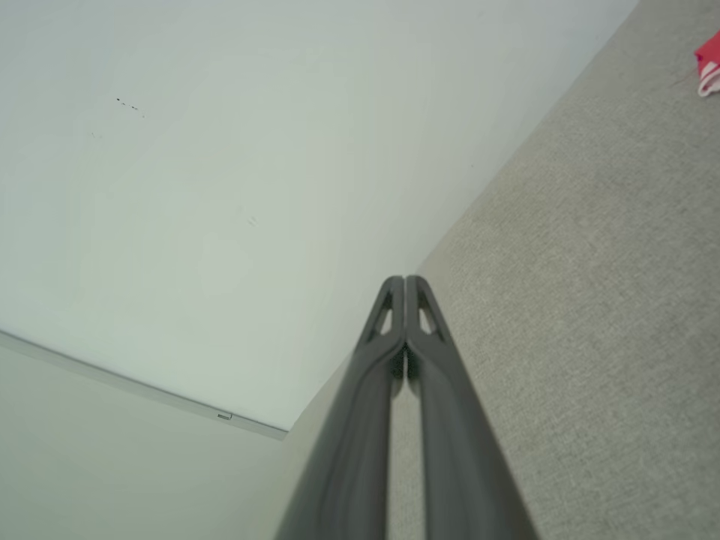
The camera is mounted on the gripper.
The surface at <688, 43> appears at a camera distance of 22 cm.
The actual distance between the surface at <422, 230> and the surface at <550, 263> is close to 46 cm.
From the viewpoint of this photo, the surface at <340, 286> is 80 cm away.
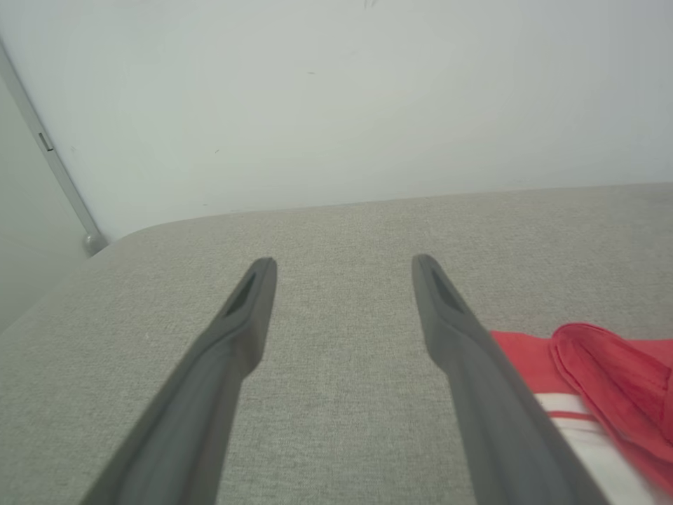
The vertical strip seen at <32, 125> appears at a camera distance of 68 cm.
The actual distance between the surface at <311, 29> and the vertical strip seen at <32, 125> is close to 59 cm.
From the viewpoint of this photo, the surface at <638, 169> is 60 cm away.
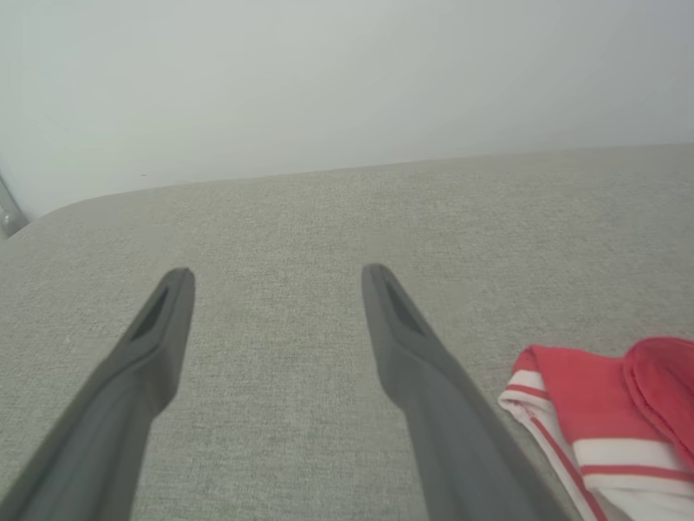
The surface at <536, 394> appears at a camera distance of 20 cm.
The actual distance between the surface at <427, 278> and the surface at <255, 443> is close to 15 cm.
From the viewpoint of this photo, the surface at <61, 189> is 72 cm away.
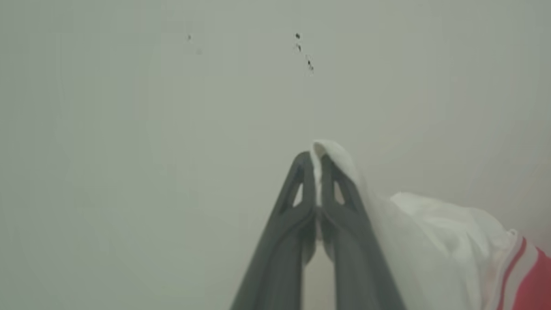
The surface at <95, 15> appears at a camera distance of 37 cm.
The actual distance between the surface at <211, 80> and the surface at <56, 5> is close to 19 cm.
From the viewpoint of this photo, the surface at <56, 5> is 38 cm away.
